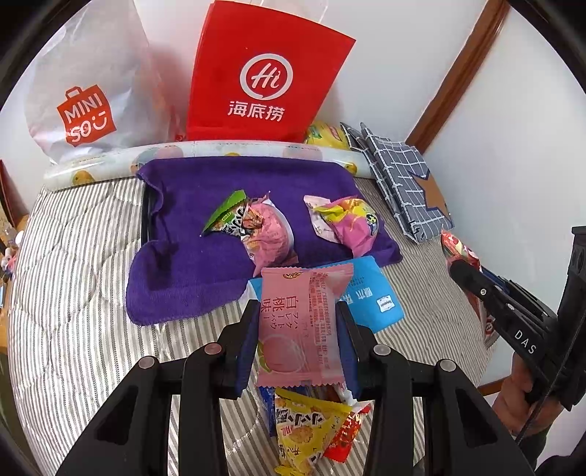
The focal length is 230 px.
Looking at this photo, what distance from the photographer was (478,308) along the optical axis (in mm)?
142

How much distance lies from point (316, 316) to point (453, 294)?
1.366 feet

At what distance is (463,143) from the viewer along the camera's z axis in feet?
1.656

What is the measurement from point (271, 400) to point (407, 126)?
0.794 meters

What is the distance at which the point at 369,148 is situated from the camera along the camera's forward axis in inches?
18.33

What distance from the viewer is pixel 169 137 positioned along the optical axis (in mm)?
310

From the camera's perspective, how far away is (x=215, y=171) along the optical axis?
1.016 feet

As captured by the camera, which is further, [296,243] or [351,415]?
[296,243]

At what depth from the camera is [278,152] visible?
0.351 meters

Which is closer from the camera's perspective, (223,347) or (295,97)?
(223,347)

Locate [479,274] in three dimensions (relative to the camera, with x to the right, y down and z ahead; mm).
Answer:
(148, 20, 139)

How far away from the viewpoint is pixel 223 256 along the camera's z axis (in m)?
0.250

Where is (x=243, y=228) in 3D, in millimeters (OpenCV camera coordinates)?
(-58, -22, 233)

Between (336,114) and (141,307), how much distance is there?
57.8cm

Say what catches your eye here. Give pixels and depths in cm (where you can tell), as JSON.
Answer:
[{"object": "striped bed cover", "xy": [73, 293]}, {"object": "purple towel", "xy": [190, 278], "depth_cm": 22.0}]

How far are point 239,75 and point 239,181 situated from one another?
0.172 metres

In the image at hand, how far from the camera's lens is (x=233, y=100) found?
0.964 feet

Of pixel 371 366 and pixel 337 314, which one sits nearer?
pixel 371 366
